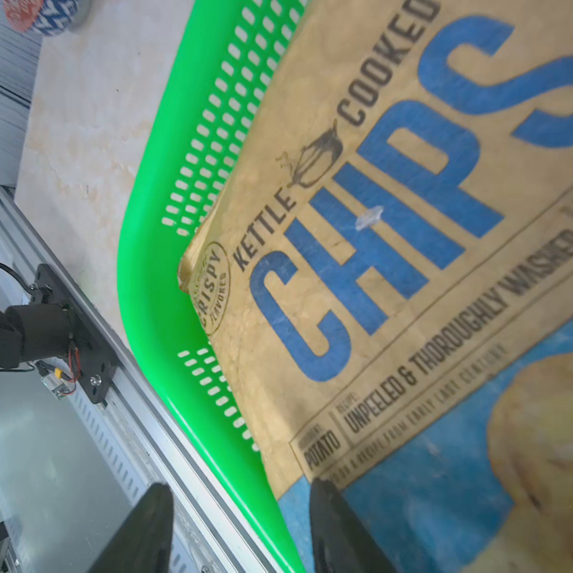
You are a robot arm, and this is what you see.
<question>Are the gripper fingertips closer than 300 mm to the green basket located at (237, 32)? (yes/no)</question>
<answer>Yes.</answer>
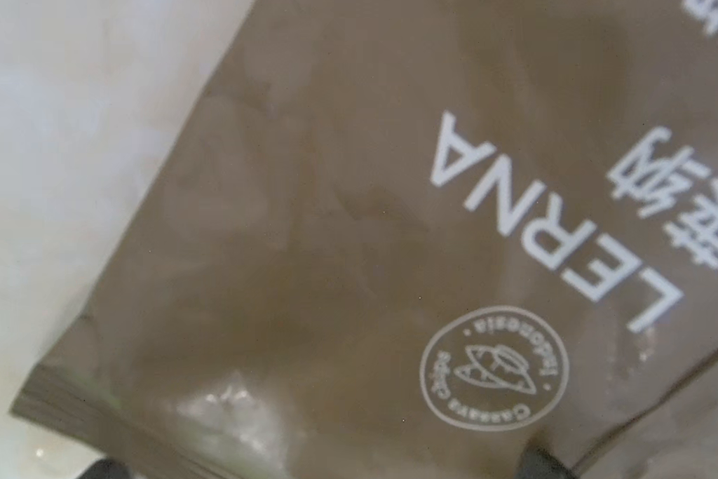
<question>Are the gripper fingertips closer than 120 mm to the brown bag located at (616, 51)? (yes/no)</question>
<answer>Yes.</answer>
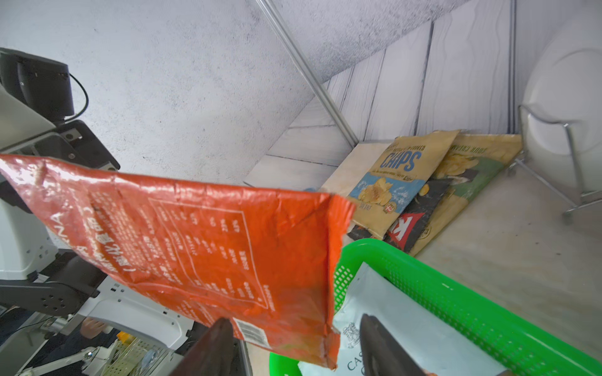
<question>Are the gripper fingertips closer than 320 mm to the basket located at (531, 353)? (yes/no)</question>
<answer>Yes.</answer>
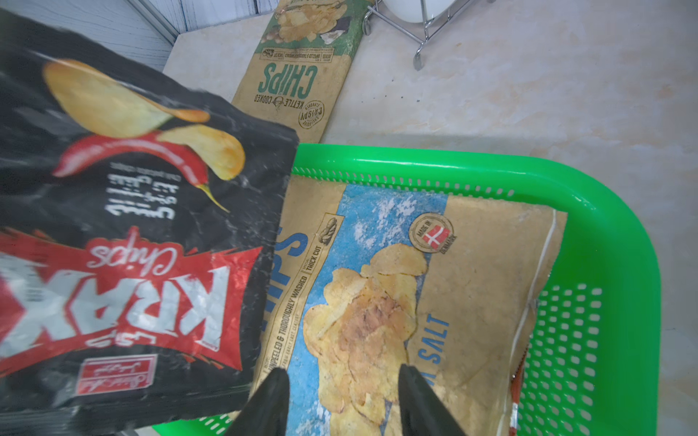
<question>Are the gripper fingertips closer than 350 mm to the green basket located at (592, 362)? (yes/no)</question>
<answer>Yes.</answer>
